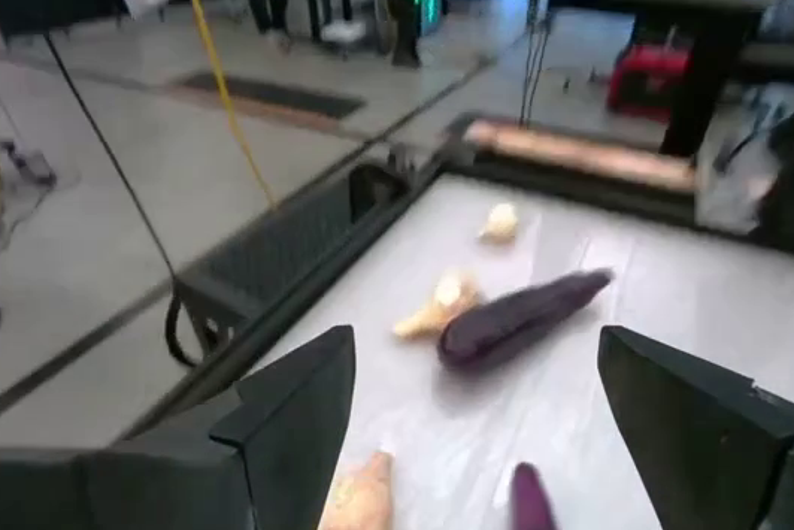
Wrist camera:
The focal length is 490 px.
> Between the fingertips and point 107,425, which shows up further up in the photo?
the fingertips
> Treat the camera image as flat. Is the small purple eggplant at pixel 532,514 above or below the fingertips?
below
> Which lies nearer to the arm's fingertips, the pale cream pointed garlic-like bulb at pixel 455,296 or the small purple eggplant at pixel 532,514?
the small purple eggplant
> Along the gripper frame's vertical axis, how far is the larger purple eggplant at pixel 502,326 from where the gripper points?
down 91 millimetres
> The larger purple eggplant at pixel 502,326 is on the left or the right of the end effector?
right
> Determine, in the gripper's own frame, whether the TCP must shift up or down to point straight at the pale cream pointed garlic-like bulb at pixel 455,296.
down
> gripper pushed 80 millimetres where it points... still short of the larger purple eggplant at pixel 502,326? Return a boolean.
true
